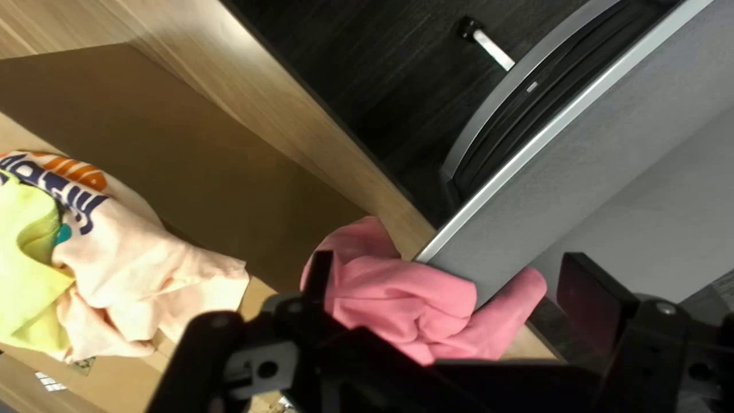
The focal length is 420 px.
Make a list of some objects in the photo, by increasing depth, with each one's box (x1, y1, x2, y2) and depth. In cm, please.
1. pink cloth: [317, 217, 546, 365]; 29.0 cm
2. yellow cloth: [0, 171, 74, 352]; 38.2 cm
3. pink cloth: [0, 151, 249, 363]; 39.0 cm
4. cardboard box: [0, 45, 364, 413]; 50.2 cm

